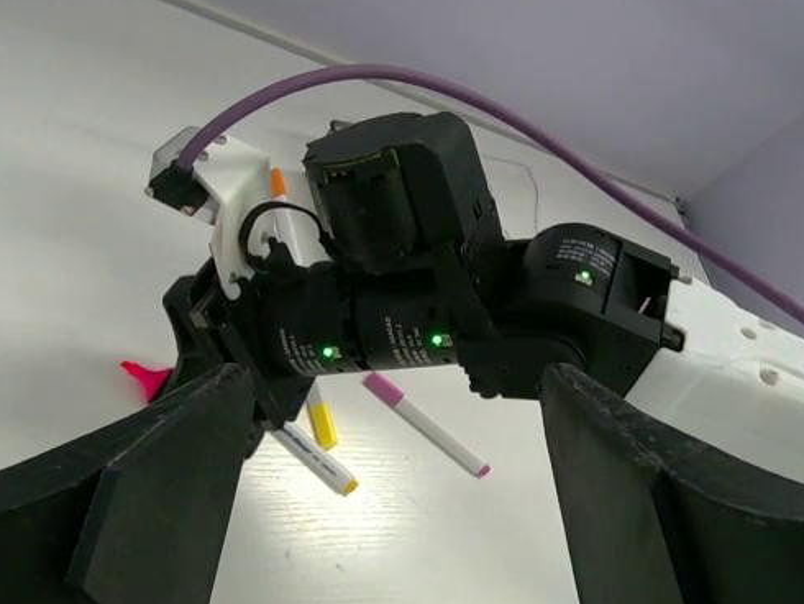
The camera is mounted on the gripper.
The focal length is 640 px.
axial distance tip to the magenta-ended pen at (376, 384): 0.184 m
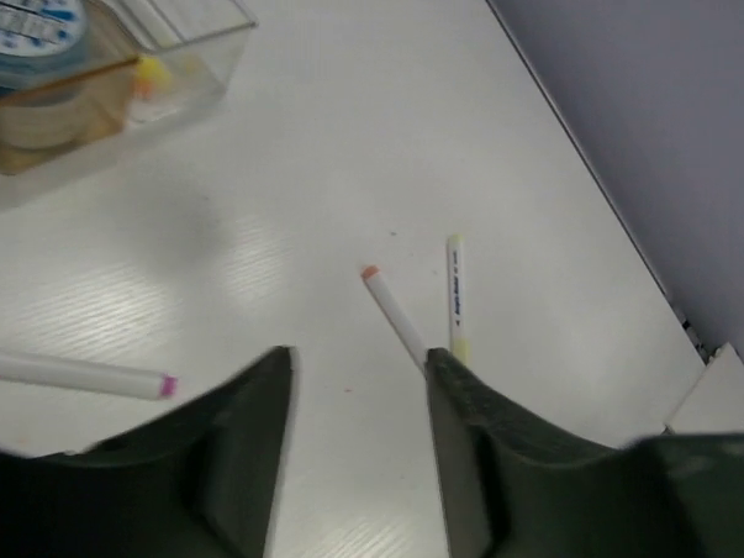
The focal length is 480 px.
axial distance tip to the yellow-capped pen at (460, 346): 0.128 m
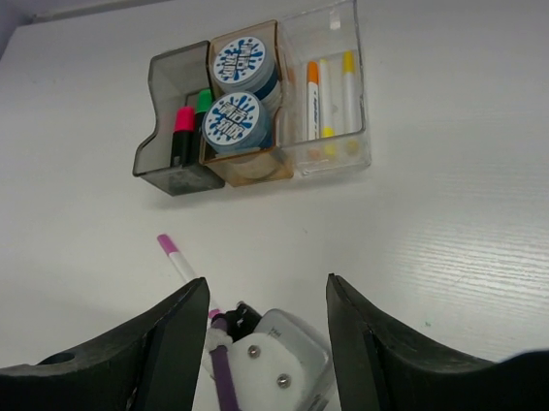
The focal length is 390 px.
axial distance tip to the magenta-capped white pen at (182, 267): 0.159 m
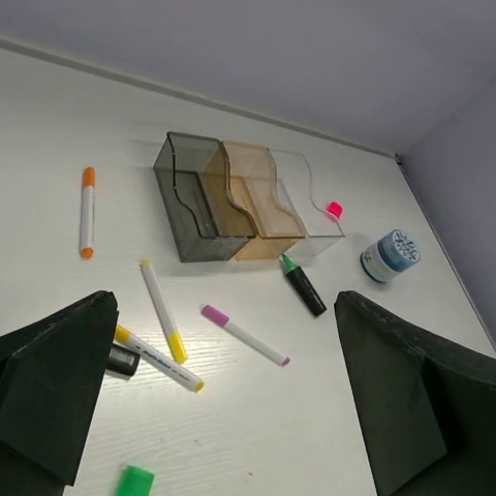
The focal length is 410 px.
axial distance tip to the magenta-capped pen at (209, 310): 0.164 m
